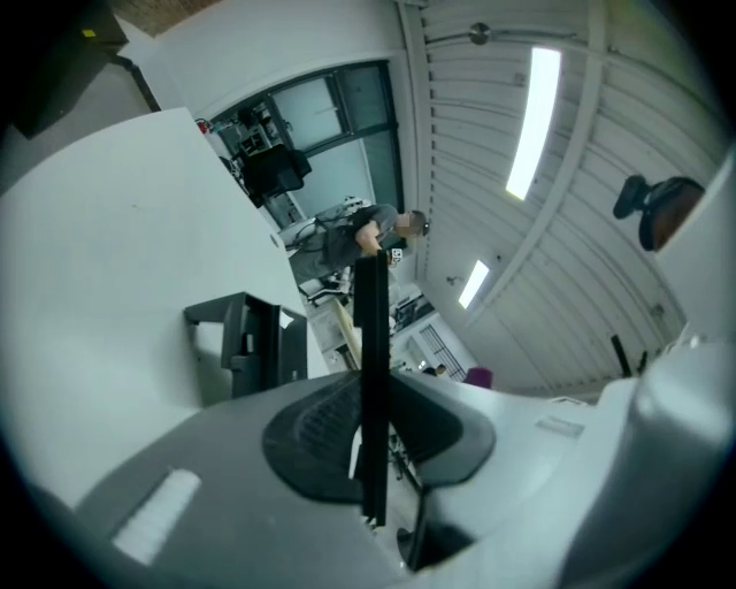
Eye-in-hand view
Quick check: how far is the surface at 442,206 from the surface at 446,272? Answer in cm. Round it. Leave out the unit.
138
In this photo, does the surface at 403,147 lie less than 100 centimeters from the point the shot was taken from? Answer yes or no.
No
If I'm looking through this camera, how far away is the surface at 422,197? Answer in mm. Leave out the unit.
2621
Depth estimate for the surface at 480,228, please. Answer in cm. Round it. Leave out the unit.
206
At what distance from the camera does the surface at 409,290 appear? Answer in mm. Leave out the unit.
4794
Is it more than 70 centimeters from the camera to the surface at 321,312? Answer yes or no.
Yes
